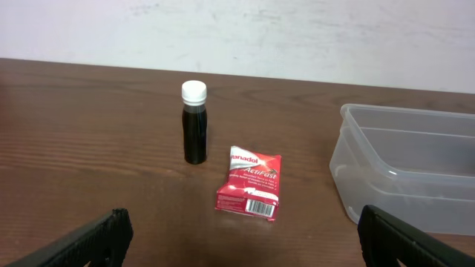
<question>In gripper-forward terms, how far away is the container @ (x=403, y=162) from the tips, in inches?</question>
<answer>9.6 in</answer>
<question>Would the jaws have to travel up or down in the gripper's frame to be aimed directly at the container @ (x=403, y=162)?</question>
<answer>Down</answer>
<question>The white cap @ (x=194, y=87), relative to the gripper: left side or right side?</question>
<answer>Left</answer>
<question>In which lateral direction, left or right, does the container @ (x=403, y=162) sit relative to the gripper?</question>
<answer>Right</answer>
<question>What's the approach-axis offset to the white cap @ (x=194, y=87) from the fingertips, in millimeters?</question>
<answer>213 mm</answer>
